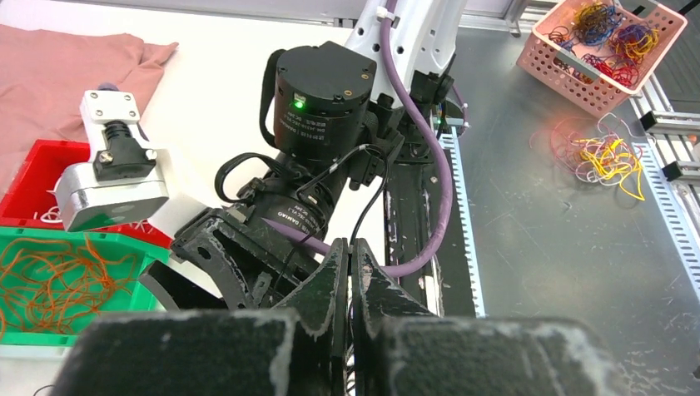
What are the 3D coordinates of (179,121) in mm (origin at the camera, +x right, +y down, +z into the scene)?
(-274, -124, 580)

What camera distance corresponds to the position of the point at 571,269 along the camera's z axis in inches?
20.66

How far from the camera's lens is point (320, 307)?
3.09 inches

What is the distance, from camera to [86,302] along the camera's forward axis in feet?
1.44

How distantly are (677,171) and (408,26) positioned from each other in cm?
63.0

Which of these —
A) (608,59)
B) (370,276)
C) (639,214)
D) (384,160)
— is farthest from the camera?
(608,59)

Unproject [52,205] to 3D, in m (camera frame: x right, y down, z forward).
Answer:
(-0.383, 0.010, 0.465)

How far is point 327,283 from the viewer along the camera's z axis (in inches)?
3.72

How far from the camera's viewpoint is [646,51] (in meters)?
0.70

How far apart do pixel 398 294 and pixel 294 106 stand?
0.459ft

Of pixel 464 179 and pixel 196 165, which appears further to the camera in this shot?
pixel 464 179

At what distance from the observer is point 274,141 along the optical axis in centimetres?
25.0

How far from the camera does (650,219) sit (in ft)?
1.90

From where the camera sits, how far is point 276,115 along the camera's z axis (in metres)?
0.21

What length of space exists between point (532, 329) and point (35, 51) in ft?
2.69

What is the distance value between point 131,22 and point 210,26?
0.467ft

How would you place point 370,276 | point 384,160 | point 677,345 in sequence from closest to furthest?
point 370,276 < point 384,160 < point 677,345

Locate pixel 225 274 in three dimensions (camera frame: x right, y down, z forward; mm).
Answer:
(-57, 35, 164)

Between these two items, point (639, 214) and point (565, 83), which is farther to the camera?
point (565, 83)

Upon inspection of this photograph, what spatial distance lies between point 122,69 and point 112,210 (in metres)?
0.55

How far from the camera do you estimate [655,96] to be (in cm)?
71.6

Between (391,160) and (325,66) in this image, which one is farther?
(391,160)

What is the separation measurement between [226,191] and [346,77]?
0.38 metres
